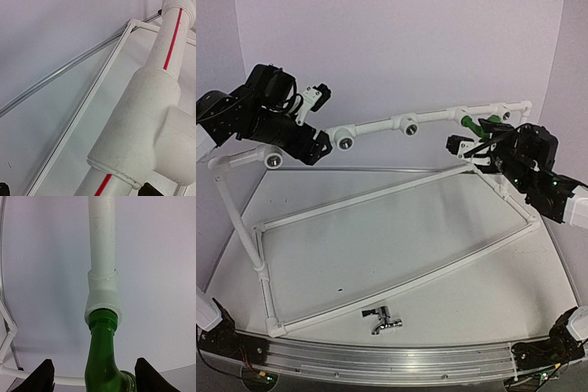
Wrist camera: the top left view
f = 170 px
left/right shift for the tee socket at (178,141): 5 centimetres to the right
